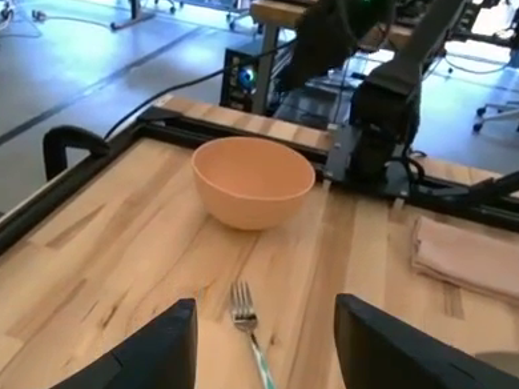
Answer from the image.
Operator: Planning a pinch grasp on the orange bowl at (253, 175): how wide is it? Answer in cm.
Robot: The orange bowl at (253, 175): about 14.3 cm.
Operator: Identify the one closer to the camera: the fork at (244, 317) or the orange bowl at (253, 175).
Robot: Looks like the fork.
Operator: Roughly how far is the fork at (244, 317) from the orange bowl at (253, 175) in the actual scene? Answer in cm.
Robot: Close to 22.8 cm.
